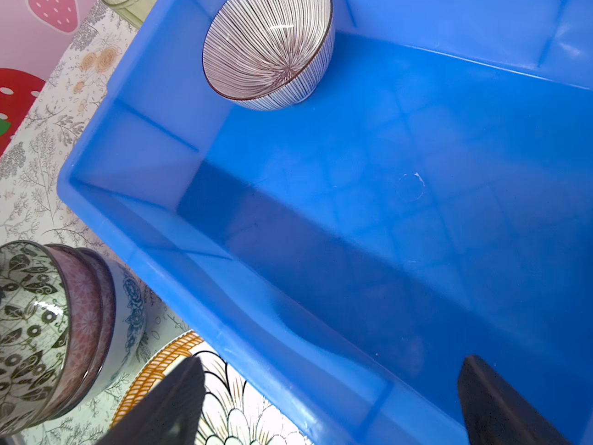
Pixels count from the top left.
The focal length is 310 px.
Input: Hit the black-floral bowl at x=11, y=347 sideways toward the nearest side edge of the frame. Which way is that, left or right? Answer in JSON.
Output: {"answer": "left"}
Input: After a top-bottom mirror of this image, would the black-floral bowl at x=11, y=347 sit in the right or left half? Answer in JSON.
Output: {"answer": "left"}
